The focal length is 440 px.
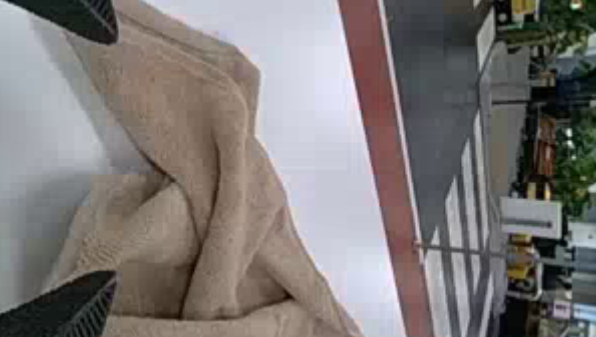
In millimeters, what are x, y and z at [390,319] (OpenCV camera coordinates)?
(152, 250, 724)

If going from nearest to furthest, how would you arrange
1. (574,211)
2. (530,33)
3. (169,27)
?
(169,27) < (530,33) < (574,211)

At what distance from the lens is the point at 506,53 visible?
808.6 cm

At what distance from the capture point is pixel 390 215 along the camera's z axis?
10.274 feet

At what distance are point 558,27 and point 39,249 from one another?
9222mm

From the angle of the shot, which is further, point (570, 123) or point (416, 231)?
point (570, 123)

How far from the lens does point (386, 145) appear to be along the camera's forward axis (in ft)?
10.01

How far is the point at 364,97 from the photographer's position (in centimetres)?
267.9

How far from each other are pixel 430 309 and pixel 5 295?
4.36 metres

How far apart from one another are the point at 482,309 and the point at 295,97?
7.15 meters

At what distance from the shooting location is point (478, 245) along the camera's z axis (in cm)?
634.0

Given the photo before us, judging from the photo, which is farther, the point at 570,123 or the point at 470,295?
the point at 570,123

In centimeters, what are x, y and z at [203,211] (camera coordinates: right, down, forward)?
(-7.2, 3.3, 33.0)

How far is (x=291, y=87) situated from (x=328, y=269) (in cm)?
23.4

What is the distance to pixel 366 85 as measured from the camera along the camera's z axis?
2.72m

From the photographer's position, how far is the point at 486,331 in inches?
275.33

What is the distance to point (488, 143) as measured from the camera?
6.88 metres

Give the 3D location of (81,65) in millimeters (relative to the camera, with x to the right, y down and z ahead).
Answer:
(-146, -70, 287)

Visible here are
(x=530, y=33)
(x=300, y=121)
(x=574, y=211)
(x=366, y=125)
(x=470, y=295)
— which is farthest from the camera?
(x=574, y=211)

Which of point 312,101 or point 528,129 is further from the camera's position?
point 528,129

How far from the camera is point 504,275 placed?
26.451 feet

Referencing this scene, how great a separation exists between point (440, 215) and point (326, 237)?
13.695ft

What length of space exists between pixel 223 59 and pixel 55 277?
193 millimetres
